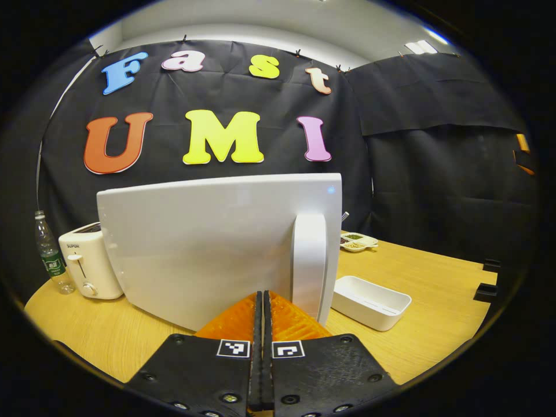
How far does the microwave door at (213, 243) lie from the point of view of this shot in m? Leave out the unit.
0.140
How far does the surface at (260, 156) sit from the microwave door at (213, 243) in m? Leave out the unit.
0.695
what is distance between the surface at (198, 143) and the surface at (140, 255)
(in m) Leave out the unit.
0.635
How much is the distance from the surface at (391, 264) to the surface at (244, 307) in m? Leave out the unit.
0.457
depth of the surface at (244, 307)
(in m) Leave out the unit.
0.113
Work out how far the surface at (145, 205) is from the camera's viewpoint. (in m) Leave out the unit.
0.138
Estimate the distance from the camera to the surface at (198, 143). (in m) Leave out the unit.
0.650
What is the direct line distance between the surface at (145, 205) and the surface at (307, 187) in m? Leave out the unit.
0.143
